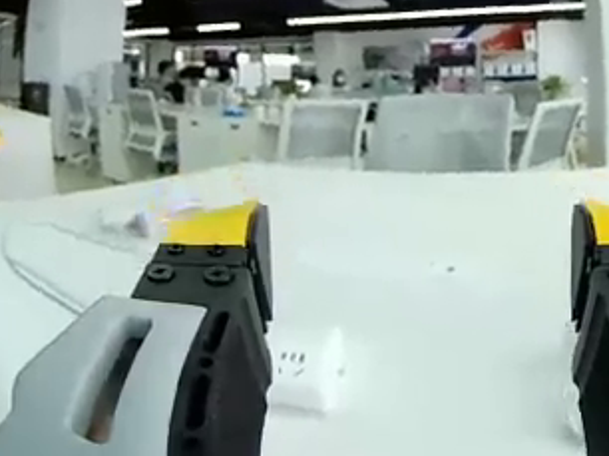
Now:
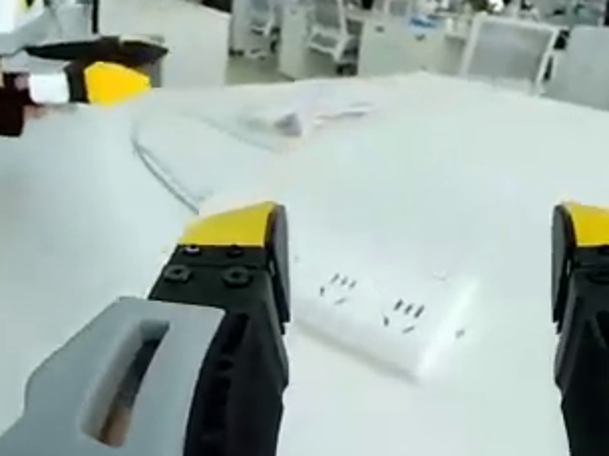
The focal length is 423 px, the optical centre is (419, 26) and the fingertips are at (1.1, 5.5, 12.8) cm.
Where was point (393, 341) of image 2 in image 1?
[288, 385]
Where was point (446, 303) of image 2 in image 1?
[319, 349]
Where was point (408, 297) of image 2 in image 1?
[290, 348]
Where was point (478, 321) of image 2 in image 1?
[358, 363]
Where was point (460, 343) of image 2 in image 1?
[346, 382]
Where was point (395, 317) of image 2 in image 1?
[284, 365]
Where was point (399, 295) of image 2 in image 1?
[282, 348]
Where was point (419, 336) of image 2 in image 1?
[308, 379]
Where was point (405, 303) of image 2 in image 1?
[288, 353]
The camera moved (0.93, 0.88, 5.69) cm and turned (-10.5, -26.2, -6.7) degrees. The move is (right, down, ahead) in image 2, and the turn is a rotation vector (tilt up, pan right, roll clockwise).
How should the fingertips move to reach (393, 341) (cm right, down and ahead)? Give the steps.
In image 1: (288, 385)
Lens distortion: too large to triangulate
Estimated depth: about 18.4 cm
Right of the camera: about -1.4 cm
Down from the camera: about 17.3 cm
Offset = (right, down, depth) - fingertips = (-1.4, 17.3, 18.4) - (1.1, 5.5, 12.8) = (-2.5, 11.8, 5.6) cm
Between the fingers? no
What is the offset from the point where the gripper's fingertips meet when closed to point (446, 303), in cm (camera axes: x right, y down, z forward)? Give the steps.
In image 1: (319, 349)
Lens distortion: too large to triangulate
Estimated depth: about 22.8 cm
Right of the camera: about 1.8 cm
Down from the camera: about 17.8 cm
Offset = (right, down, depth) - fingertips = (1.8, 17.8, 22.8) - (1.1, 5.5, 12.8) = (0.7, 12.3, 10.0) cm
Between the fingers? no
